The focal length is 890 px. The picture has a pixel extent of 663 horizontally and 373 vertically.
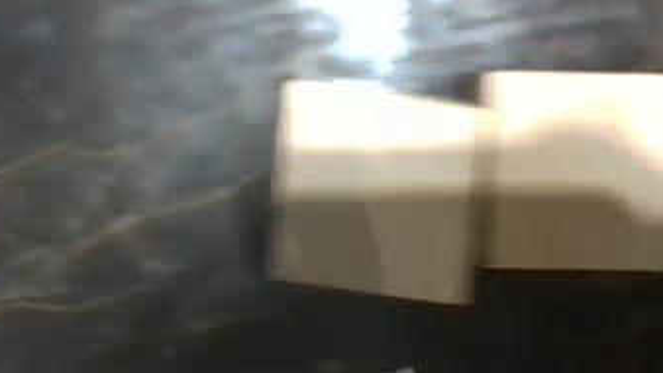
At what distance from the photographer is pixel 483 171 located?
218 mm

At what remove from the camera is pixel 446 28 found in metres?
0.263

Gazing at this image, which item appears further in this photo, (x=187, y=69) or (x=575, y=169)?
(x=187, y=69)

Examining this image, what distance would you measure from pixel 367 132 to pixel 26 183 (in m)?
0.110

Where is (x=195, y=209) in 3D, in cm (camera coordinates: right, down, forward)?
(-4.0, 0.7, 26.8)

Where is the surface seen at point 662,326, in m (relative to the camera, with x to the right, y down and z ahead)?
(0.104, 0.044, 0.273)

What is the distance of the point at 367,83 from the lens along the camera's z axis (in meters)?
0.265

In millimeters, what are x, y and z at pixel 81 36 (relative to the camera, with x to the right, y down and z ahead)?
(-72, -43, 263)

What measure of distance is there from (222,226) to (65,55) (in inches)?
2.62

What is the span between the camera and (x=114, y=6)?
262 mm

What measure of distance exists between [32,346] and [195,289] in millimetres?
51

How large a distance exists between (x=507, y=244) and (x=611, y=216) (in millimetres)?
27

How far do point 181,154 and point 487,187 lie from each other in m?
0.096

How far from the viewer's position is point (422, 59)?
26.4 centimetres

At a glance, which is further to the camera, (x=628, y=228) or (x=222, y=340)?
(x=222, y=340)

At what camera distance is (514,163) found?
0.218 meters

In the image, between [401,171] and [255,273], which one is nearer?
[401,171]

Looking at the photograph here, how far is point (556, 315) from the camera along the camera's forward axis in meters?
0.272

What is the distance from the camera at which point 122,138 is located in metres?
0.266

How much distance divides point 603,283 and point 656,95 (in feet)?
0.251

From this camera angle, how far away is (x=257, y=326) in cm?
27.3
